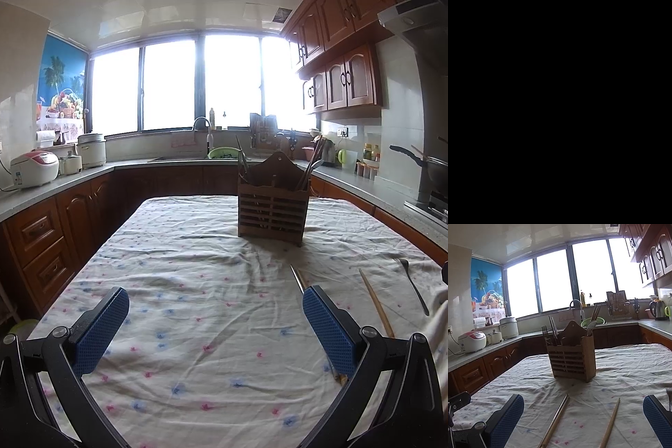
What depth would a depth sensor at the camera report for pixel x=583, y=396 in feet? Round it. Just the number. 1
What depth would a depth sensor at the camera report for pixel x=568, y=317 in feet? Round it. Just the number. 7
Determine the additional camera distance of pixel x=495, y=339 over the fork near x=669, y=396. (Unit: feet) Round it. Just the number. 5
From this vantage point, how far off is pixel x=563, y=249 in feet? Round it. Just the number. 7
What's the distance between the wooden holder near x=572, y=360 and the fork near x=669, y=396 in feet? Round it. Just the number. 1
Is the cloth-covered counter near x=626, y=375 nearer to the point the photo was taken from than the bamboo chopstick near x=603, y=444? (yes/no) No.
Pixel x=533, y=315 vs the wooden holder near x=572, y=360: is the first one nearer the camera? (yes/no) No.
